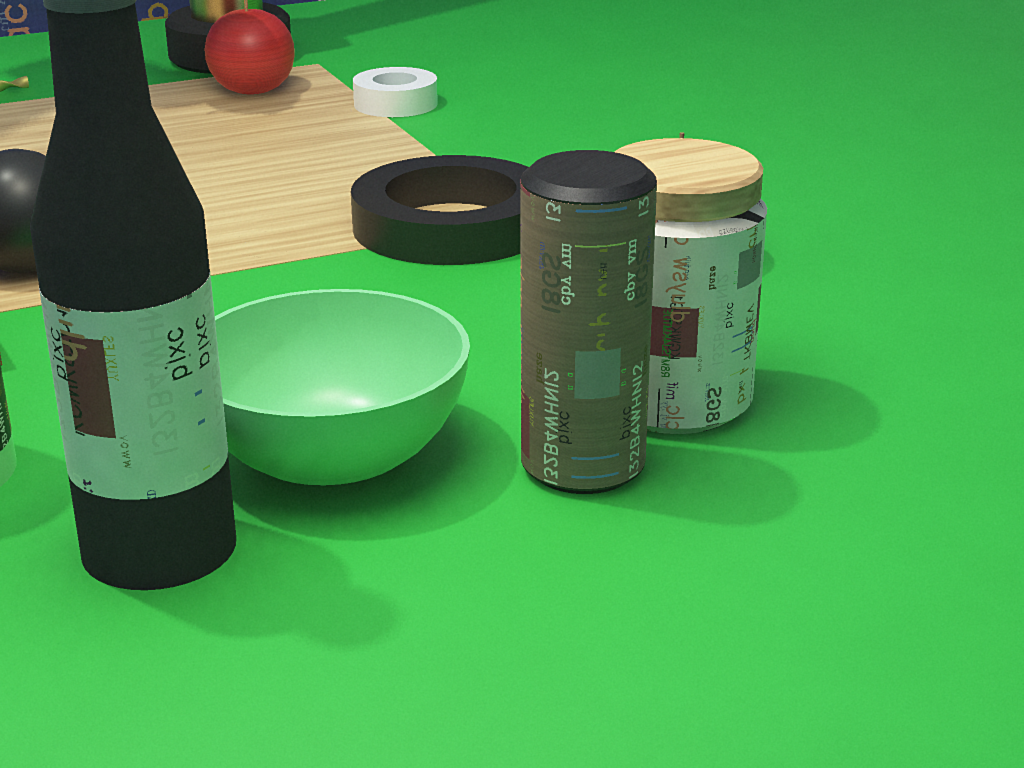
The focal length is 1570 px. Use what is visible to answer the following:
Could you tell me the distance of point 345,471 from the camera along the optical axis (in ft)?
2.064

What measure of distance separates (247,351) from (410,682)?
214 mm

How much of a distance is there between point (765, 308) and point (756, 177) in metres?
0.168

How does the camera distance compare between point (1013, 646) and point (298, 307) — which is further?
point (298, 307)

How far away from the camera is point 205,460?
22.82 inches

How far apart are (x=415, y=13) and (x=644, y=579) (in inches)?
34.57

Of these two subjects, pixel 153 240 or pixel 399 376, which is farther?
pixel 399 376

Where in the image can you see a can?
(586,318)

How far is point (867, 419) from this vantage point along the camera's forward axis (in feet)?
2.319

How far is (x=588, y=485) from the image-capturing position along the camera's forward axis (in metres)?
0.643

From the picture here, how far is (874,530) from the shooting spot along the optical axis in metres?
0.625

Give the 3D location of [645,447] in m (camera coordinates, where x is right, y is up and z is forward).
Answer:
(0.056, -0.027, 0.659)

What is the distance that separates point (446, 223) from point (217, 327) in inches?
8.07

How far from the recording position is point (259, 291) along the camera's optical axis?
83.6 cm

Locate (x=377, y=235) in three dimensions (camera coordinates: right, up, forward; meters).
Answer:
(-0.075, 0.083, 0.874)

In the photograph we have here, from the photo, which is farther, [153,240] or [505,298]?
[505,298]

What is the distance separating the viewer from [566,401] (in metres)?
0.627

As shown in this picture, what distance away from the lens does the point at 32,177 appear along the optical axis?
822 mm
